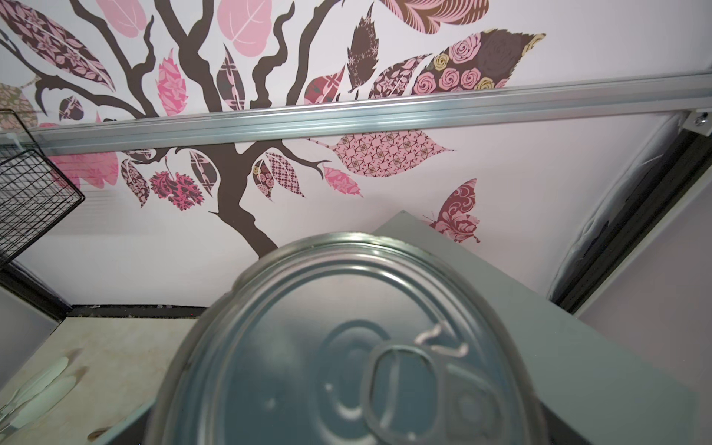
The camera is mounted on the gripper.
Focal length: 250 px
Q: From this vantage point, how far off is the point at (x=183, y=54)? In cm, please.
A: 29.6 cm
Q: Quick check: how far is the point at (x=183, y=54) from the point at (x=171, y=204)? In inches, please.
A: 10.1 in
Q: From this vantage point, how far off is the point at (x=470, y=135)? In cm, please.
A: 34.6 cm
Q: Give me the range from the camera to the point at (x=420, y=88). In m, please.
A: 0.307 m
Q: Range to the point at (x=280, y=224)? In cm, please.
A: 46.9 cm
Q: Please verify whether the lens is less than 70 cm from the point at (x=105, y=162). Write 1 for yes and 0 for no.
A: 1
